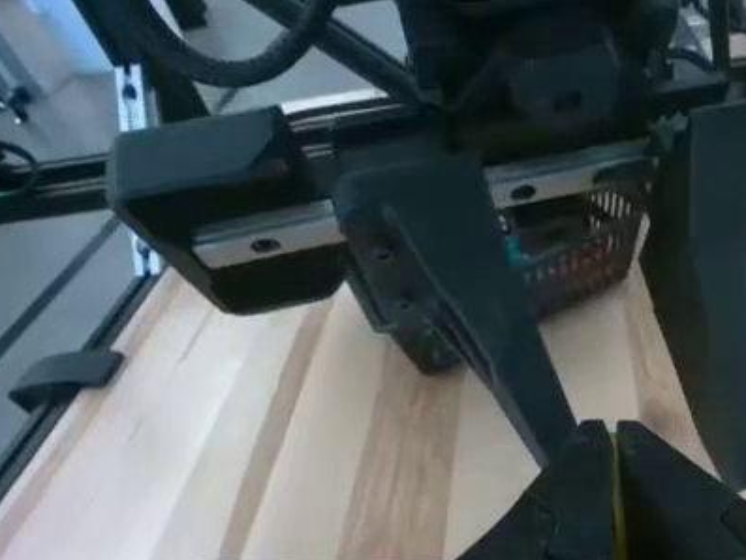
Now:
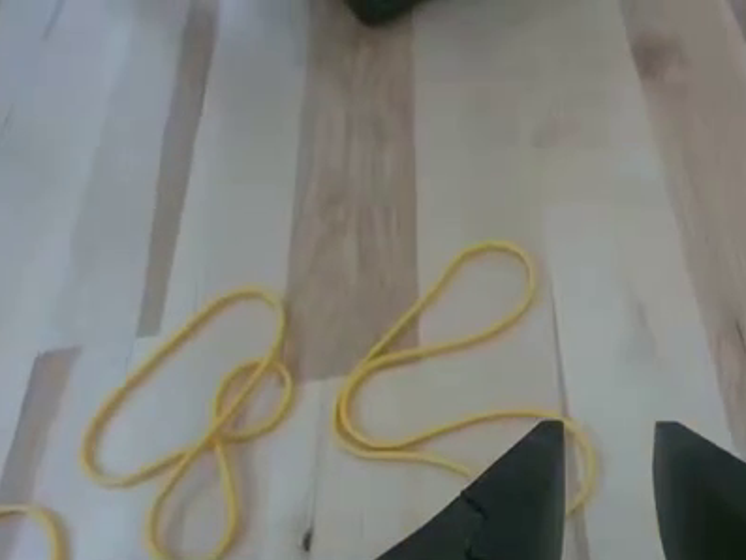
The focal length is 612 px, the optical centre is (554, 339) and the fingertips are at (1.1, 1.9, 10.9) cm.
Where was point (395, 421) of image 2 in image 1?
out of view
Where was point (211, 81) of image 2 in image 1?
[296, 412]
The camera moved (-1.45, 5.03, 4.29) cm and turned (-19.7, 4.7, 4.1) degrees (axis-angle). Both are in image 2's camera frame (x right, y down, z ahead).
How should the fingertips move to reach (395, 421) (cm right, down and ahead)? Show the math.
Match in image 1: out of view, so can't triangulate
Estimated depth ≈ 18.2 cm
Right of the camera = (x - centre x) × depth / focal length = (395 - 554) × 18.2 / 612 = -4.7 cm
Down from the camera = (y - centre y) × depth / focal length = (421 - 339) × 18.2 / 612 = 2.4 cm
From the fingertips = (right, down, depth) - fingertips = (-4.7, 2.4, 18.2) - (1.1, 1.9, 10.9) = (-5.8, 0.5, 7.3) cm
Would closing now pinch that exact spot? no
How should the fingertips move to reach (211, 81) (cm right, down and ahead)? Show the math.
Match in image 1: (296, 412)
Lens distortion: small
Without the rotation = (296, 412) rotated by (19.7, -4.7, -4.1) degrees = (229, 219)
Parallax in y = 219 - 81 = 138 px
Pixels from centre = 219 - 339 = -120 px
Depth = (focal length × move down - pixels from centre × move ahead) / parallax = (612 × 5.03 - (-120) × 4.29) / 138 = (3078.36 - (-514.8)) / 138 = 3593.16 / 138 = 26.0 cm
Right of the camera ≈ -14.7 cm
Down from the camera ≈ -11.1 cm
From the fingertips = (right, down, depth) - fingertips = (-14.7, -11.1, 26.0) - (1.1, 1.9, 10.9) = (-15.8, -13.0, 15.1) cm
Would closing now pinch that exact spot? no
